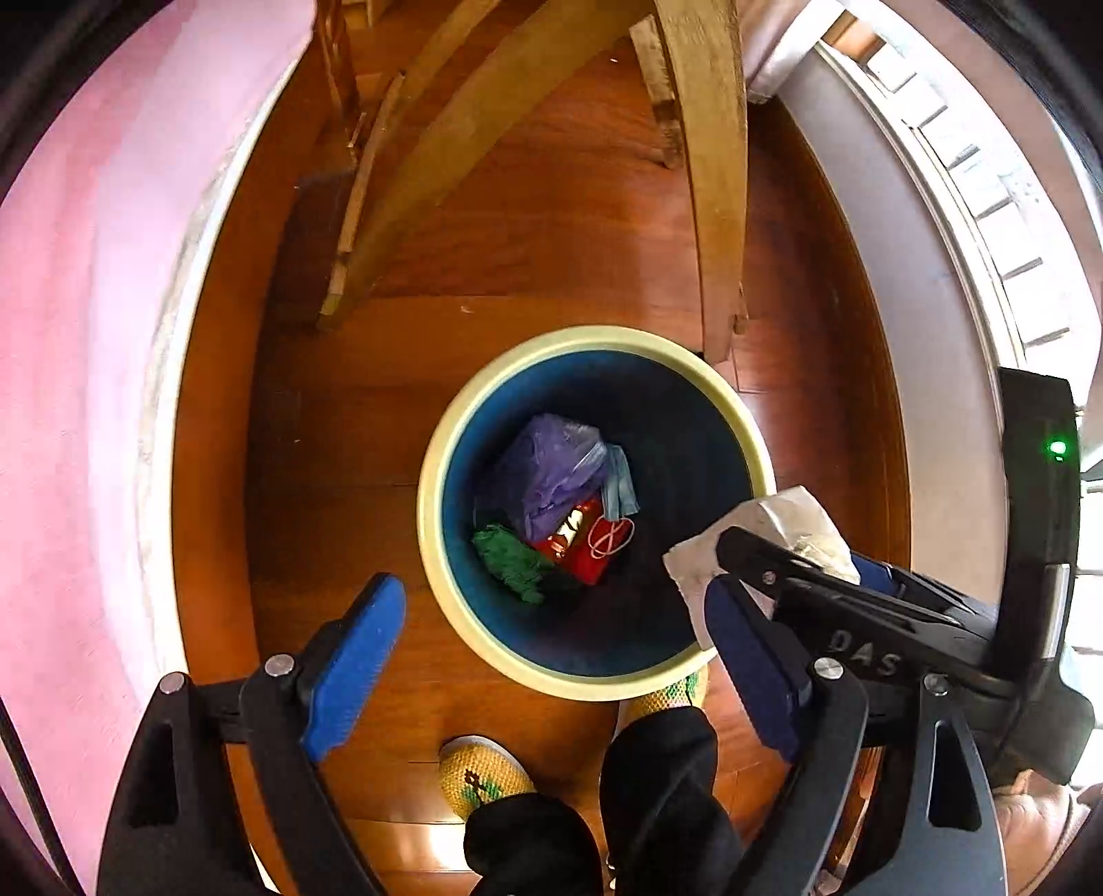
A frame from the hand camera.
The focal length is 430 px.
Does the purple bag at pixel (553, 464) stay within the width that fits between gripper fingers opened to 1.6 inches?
No.

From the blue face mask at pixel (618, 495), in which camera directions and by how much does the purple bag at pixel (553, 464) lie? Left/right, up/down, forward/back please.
Left 2.7 inches, then up 1.3 inches, then back 1.5 inches.

